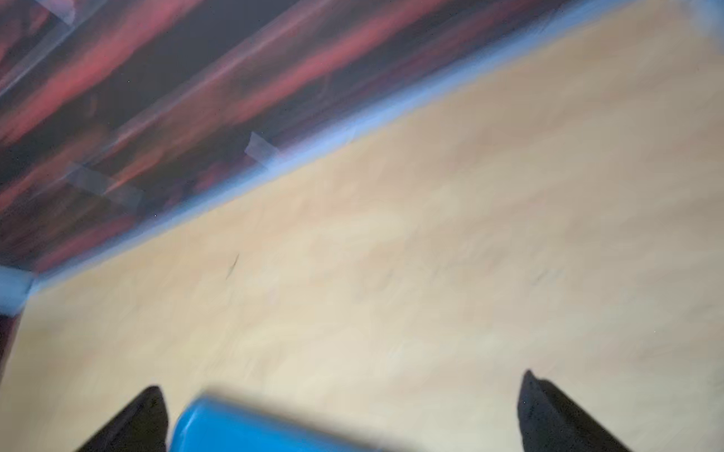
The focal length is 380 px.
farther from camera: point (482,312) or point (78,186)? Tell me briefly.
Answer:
I'd go with point (78,186).
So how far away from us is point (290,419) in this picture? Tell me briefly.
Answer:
Approximately 14.9 inches.
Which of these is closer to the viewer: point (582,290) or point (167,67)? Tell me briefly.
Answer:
Going with point (582,290).
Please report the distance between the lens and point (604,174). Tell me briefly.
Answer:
It's 12.7 inches away.
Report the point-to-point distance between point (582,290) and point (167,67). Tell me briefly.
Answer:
The distance is about 16.9 inches.
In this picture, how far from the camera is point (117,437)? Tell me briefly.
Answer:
I'd estimate 3.1 inches.
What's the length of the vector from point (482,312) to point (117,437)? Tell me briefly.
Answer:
The distance is about 11.6 inches.
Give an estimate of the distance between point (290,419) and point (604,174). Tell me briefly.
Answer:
roughly 13.8 inches
